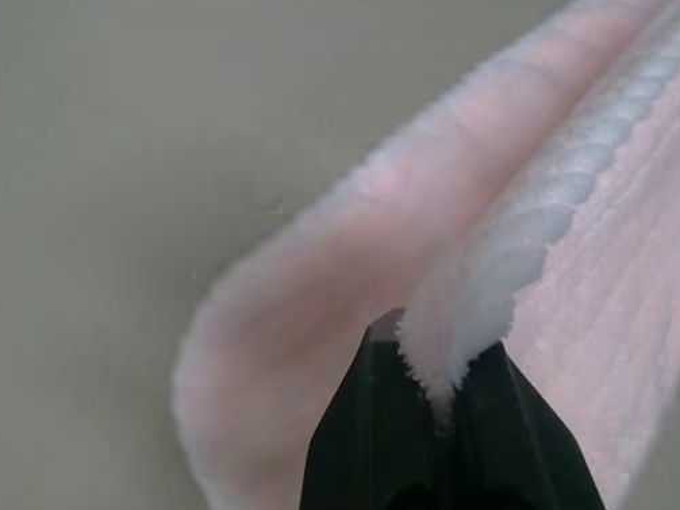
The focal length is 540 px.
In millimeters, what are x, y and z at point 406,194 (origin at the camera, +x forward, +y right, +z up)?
(196, 25, 22)

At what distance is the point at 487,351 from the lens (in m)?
0.070

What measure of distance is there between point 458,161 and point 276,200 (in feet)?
0.233

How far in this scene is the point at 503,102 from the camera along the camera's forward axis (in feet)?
0.734

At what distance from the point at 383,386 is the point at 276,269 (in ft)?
0.381

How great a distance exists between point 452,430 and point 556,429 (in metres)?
0.013

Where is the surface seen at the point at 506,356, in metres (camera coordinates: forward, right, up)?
(0.070, 0.022, -0.014)

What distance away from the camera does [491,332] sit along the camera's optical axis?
0.072m

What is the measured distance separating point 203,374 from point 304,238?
0.188 ft

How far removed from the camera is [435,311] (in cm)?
7.5

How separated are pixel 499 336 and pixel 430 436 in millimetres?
19

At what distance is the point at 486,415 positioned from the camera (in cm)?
6.2

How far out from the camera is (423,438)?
0.060 meters

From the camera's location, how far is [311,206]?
0.196 meters

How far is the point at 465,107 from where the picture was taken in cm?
22.3

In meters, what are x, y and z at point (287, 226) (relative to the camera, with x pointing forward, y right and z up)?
(0.190, -0.018, 0.010)

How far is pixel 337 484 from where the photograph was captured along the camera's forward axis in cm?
5.8
